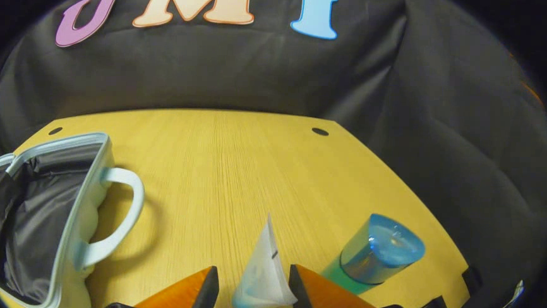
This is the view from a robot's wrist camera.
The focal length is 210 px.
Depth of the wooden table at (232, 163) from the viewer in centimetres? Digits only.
37
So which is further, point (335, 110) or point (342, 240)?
point (335, 110)
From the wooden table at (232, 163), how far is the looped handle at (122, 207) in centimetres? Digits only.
21
